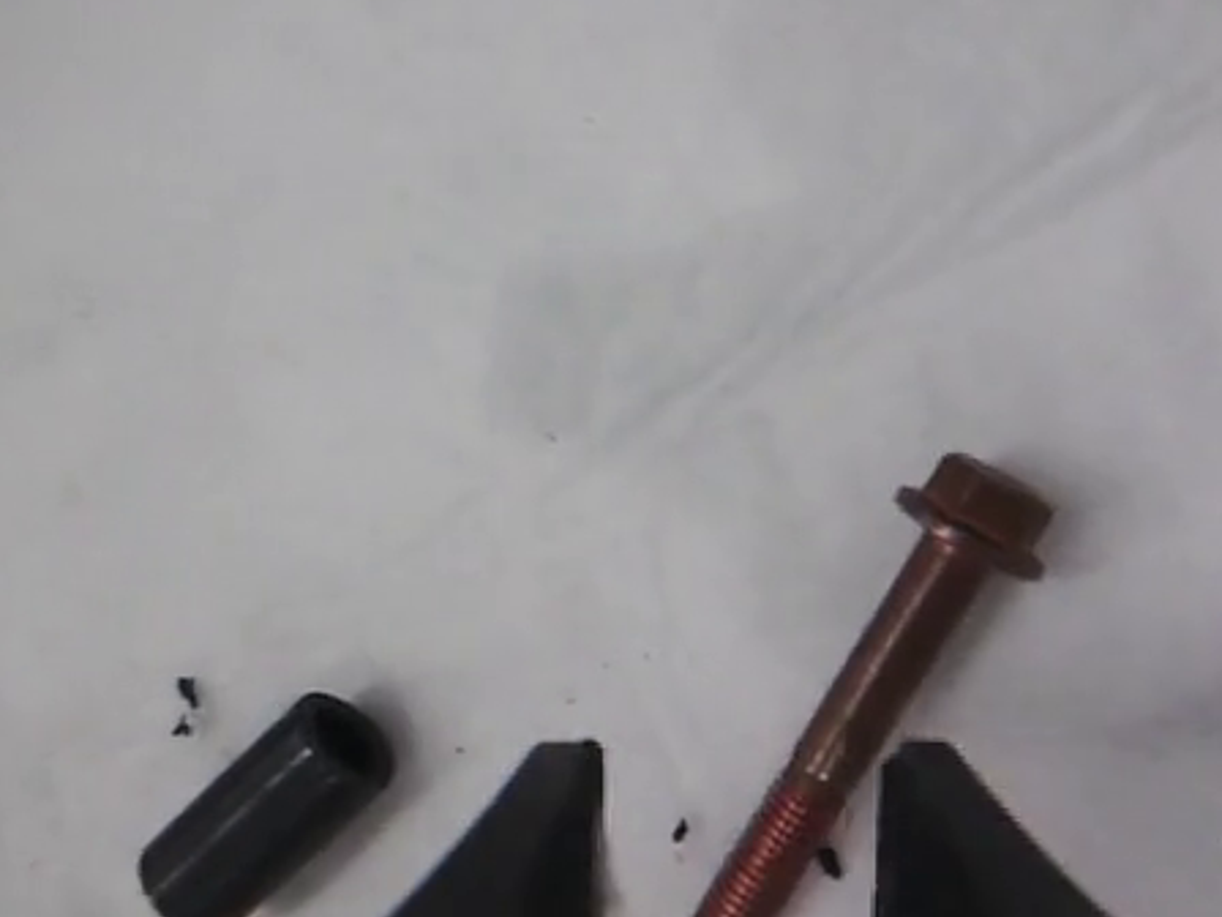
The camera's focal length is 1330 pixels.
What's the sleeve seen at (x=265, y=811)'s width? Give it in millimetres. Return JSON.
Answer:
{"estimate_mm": 16}
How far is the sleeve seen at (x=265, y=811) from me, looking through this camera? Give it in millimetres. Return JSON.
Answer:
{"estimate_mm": 181}
